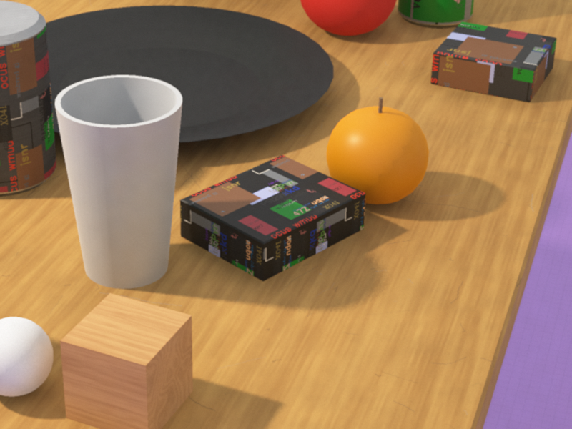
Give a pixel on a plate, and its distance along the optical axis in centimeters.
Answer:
(197,58), 103.8 centimeters

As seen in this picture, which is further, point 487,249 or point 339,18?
point 339,18

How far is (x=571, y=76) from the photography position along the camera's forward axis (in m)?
1.03

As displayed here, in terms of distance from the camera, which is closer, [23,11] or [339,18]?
[23,11]

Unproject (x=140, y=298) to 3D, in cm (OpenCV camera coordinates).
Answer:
(-8.3, 4.8, 73.8)

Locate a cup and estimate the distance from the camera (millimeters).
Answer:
(121, 174), 702 millimeters

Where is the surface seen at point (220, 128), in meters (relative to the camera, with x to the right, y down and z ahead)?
(-0.046, -0.060, 0.907)

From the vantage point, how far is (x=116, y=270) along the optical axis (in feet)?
2.43

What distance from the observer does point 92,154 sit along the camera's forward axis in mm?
697

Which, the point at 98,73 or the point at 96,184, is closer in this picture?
the point at 96,184

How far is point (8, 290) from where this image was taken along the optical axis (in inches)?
29.23

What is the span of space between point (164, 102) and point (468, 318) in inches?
8.34

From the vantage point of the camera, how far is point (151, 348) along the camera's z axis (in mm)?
616

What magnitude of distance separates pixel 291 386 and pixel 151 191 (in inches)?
5.35

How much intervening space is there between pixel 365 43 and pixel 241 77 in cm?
13.4

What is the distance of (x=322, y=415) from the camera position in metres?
0.65

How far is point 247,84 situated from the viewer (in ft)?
3.27

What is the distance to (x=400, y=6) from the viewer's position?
3.712ft

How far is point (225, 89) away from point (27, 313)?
32.0 cm
